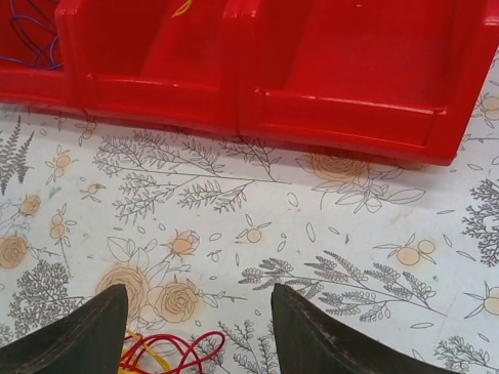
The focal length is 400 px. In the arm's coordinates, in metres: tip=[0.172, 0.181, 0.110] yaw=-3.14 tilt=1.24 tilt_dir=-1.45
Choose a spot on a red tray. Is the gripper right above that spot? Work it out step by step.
Red tray: pixel (378, 74)
Going straight down, the gripper lands at: (253, 329)
Error right in the image ≈ 0.090 m
Error up in the image ≈ 0.160 m
Image right, in the arm's axes = (cos(yaw), sin(yaw)) = (cos(-3.14), sin(-3.14)) = (-1.000, -0.002)
Image up, in the arm's axes = (-sin(yaw), cos(yaw)) = (0.002, -1.000)
Move = error right × image right + error up × image up = 0.090 × (-1.000, -0.002) + 0.160 × (0.002, -1.000) = (-0.090, -0.160) m
New position = tip + move = (0.172, 0.181) + (-0.090, -0.160) = (0.082, 0.021) m
Distance to move = √((-0.090)² + (-0.160)²) = 0.184 m
Lined up (within 0.02 m)? 0.184 ≥ 0.02, so no
